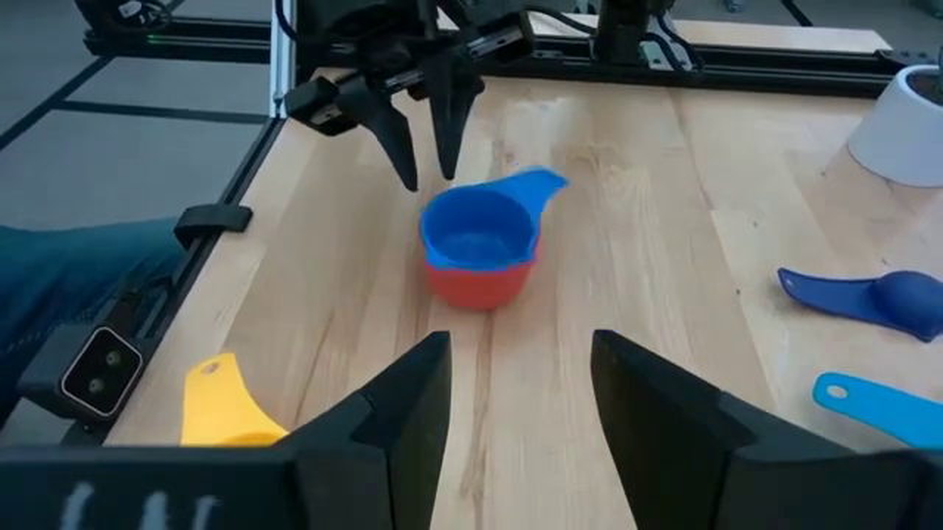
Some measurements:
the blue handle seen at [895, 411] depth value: 27 cm.
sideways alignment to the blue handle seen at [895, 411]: 23 cm to the right.
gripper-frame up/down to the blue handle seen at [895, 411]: 12 cm down.
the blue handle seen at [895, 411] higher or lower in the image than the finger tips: Lower.
